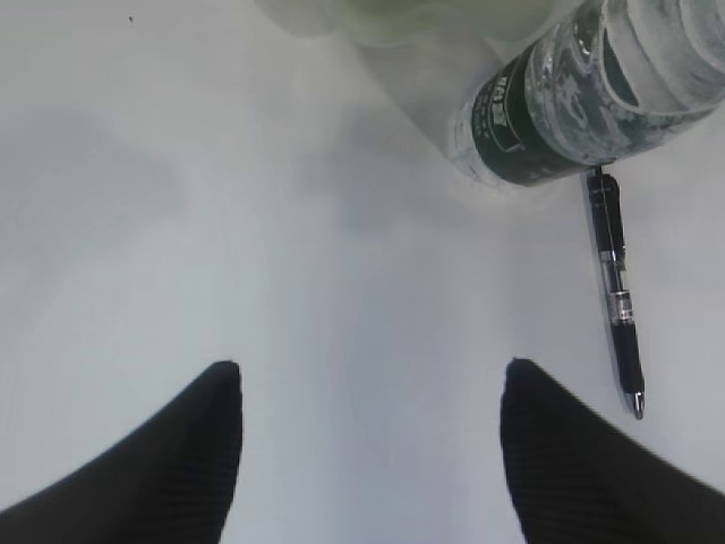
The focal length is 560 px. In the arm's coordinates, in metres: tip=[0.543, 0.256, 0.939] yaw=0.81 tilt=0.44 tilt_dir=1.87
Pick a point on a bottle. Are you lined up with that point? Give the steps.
Bottle: at (628, 73)
Going straight down, the gripper lands at: (295, 322)
Gap right in the picture ≈ 0.086 m
Gap up in the picture ≈ 0.087 m
Picture right, in the arm's axes = (cos(yaw), sin(yaw)) = (cos(0.81), sin(0.81)) = (0.689, 0.724)
Picture up, in the arm's axes = (-sin(yaw), cos(yaw)) = (-0.724, 0.689)
Move = gap right * picture right + gap up * picture up = 0.086 * (0.689, 0.724) + 0.087 * (-0.724, 0.689) = (-0.004, 0.122) m
New position = tip + move = (0.543, 0.256) + (-0.004, 0.122) = (0.539, 0.378) m
Length of the move = sqrt((-0.004)^2 + 0.122^2) = 0.122 m
Lined up (within 0.02 m)? 0.122 >= 0.02, so no
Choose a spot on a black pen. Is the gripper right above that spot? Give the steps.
Black pen: at (603, 186)
Going straight down, the gripper lands at: (295, 322)
Gap right in the picture ≈ 0.169 m
Gap up in the picture ≈ 0.074 m
Picture right, in the arm's axes = (cos(yaw), sin(yaw)) = (cos(0.81), sin(0.81)) = (0.689, 0.724)
Picture up, in the arm's axes = (-sin(yaw), cos(yaw)) = (-0.724, 0.689)
Move = gap right * picture right + gap up * picture up = 0.169 * (0.689, 0.724) + 0.074 * (-0.724, 0.689) = (0.063, 0.173) m
New position = tip + move = (0.543, 0.256) + (0.063, 0.173) = (0.606, 0.429) m
Length of the move = sqrt(0.063^2 + 0.173^2) = 0.184 m
Lined up (within 0.02 m)? 0.184 >= 0.02, so no
